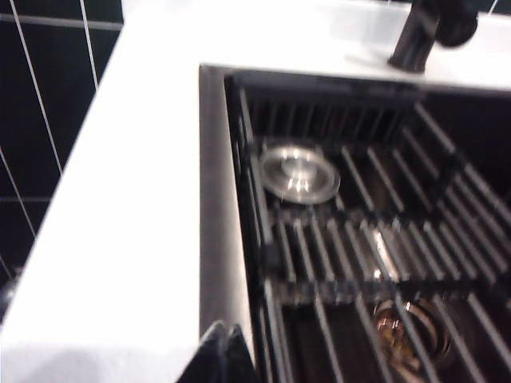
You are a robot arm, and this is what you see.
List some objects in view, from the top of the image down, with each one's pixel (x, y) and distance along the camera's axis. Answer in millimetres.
- black faucet: [451, 23], 364 mm
- metal sink strainer: [293, 173], 351 mm
- black dish drying rack: [410, 218], 349 mm
- metal sink strainer: [398, 348], 254 mm

